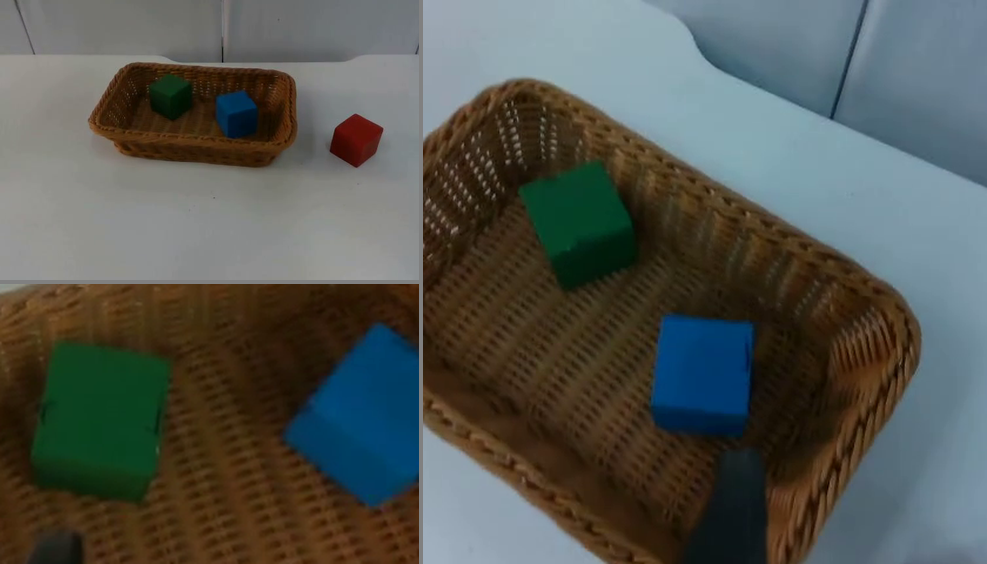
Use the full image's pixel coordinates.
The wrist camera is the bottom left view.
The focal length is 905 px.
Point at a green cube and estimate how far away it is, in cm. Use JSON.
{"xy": [101, 420], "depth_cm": 35.5}
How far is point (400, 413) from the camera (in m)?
0.362
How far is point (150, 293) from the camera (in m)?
0.391
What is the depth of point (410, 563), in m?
0.390
